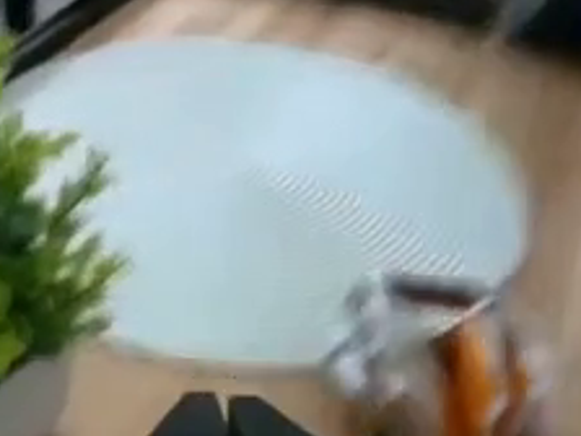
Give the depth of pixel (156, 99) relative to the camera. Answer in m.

The camera is 0.62m from pixel (156, 99).

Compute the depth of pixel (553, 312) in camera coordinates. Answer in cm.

Pixel (553, 312) sits about 49cm away.

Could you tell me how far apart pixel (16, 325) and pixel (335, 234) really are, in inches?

It comes to 10in.

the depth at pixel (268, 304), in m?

Roughly 0.46m from the viewpoint.

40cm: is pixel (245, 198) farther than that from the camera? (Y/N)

Y

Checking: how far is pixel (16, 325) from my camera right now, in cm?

It's roughly 29cm from the lens.

